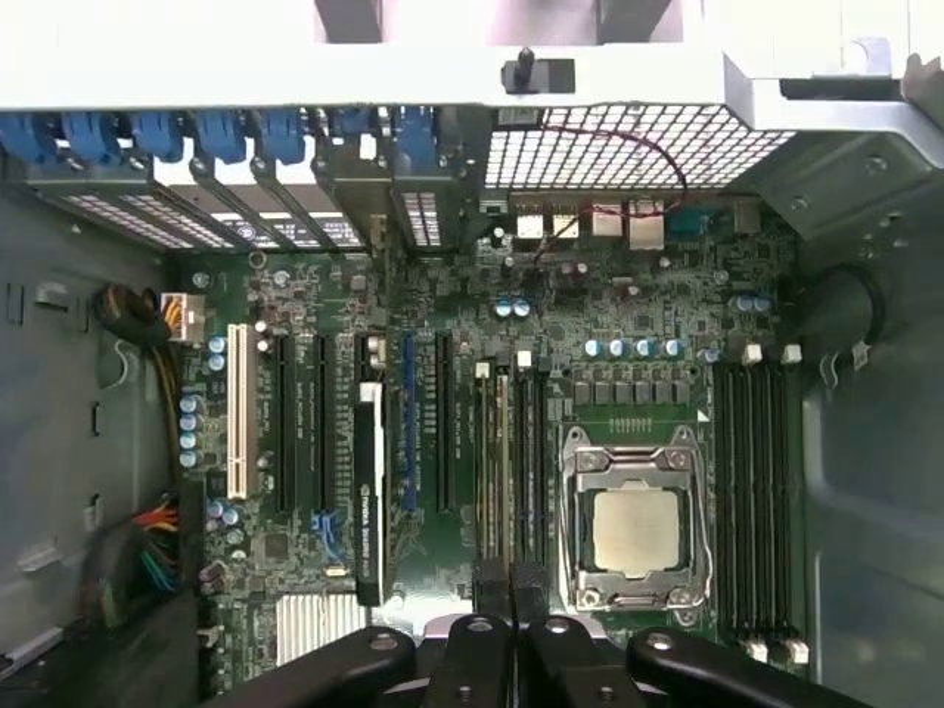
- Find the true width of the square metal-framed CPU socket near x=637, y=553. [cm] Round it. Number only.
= 7
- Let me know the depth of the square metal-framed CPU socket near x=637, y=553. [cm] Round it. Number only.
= 29
